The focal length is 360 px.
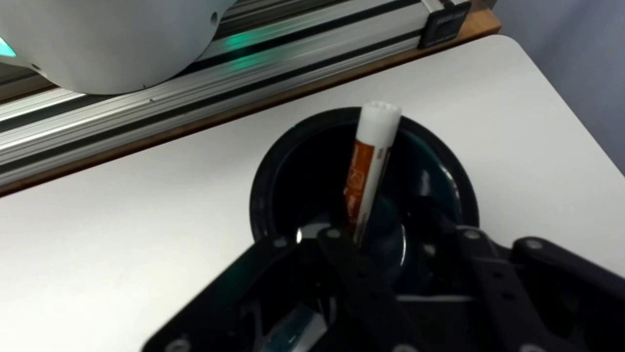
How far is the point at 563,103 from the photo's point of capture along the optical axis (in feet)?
0.961

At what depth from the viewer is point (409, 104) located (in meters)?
0.293

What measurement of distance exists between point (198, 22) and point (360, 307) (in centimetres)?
23.5

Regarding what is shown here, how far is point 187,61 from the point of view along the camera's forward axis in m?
0.255

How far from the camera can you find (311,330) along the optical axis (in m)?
0.223

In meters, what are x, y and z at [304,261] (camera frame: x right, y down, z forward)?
(-0.003, 0.028, 0.119)

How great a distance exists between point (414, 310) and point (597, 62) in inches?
46.02

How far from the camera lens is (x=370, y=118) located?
165 mm

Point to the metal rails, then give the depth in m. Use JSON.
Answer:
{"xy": [292, 54], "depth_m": 0.266}

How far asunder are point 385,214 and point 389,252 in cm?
2.3

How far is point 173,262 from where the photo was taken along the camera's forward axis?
244 millimetres

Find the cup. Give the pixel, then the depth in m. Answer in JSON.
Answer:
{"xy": [262, 195], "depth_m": 0.165}

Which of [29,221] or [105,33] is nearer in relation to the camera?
[105,33]

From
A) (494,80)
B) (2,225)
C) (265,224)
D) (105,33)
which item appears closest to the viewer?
(265,224)

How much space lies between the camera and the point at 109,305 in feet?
0.763

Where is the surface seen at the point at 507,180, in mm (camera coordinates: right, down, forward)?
(144, 2, 267)

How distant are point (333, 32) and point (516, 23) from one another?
113.1 centimetres

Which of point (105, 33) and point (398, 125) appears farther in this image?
point (105, 33)

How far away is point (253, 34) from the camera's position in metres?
0.272
